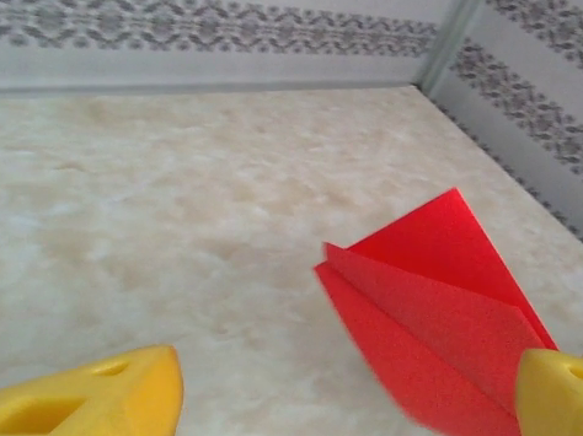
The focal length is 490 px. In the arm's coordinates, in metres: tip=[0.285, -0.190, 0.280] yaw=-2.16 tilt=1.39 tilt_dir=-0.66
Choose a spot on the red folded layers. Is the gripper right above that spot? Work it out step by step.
Red folded layers: pixel (439, 321)
Spot straight below the gripper: below the picture
Error right in the picture ≈ 0.077 m
Error up in the picture ≈ 0.092 m
Picture right, in the arm's axes = (cos(yaw), sin(yaw)) = (cos(-2.16), sin(-2.16)) = (-0.556, -0.831)
Picture up, in the arm's axes = (-sin(yaw), cos(yaw)) = (0.831, -0.556)
Move = error right × picture right + error up × picture up = 0.077 × (-0.556, -0.831) + 0.092 × (0.831, -0.556) = (0.034, -0.115) m
Target = tip + move = (0.285, -0.190) + (0.034, -0.115) = (0.319, -0.305) m
Length of the move = √(0.034² + (-0.115)²) = 0.120 m
Lined up (within 0.02 m)? 0.120 ≥ 0.02, so no
